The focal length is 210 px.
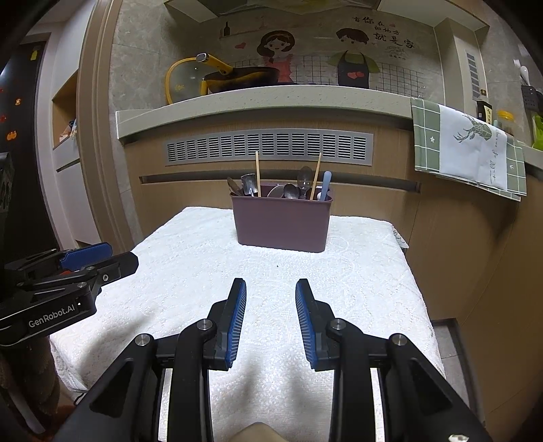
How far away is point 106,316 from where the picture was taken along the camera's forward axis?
236mm

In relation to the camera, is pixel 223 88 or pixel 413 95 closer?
pixel 223 88

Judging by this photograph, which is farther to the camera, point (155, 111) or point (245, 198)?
point (155, 111)

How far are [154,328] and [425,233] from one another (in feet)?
2.194

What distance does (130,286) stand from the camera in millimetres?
305

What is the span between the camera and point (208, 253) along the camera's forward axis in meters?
0.400

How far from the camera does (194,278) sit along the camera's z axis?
33.3 cm

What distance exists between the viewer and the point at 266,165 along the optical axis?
0.513 meters

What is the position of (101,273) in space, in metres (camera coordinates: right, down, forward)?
(-0.118, 0.029, 0.108)

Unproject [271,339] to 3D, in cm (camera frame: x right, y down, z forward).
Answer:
(0.2, 13.1, 22.9)

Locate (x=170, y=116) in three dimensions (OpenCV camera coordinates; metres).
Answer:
(-0.282, -0.321, 0.476)

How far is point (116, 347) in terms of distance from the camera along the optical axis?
0.632 feet

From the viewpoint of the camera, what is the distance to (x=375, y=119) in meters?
0.398

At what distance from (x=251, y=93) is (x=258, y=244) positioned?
0.351m

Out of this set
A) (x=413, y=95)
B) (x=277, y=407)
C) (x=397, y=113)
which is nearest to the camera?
(x=277, y=407)

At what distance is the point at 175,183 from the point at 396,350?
668 millimetres

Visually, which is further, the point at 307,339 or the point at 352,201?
the point at 352,201

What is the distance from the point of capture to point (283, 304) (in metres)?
0.280

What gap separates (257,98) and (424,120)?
398mm

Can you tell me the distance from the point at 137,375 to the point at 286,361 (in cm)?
19.0

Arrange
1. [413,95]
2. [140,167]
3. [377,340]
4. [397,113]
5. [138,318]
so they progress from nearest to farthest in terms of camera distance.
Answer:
1. [377,340]
2. [138,318]
3. [397,113]
4. [140,167]
5. [413,95]

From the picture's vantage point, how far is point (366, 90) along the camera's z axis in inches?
13.85

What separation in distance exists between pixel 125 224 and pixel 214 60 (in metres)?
0.629
